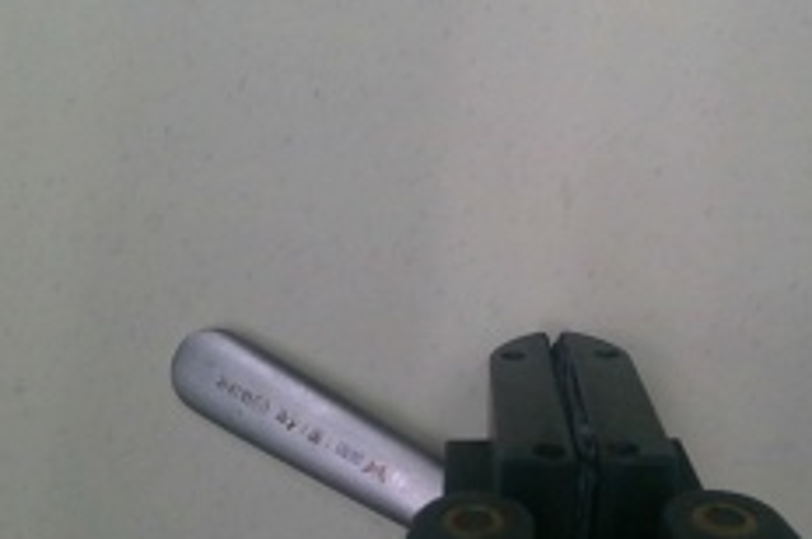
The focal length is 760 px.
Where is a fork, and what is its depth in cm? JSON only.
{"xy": [292, 421], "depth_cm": 11.5}
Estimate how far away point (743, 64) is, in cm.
10.8
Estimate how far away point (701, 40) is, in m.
0.109
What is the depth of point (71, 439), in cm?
12.2
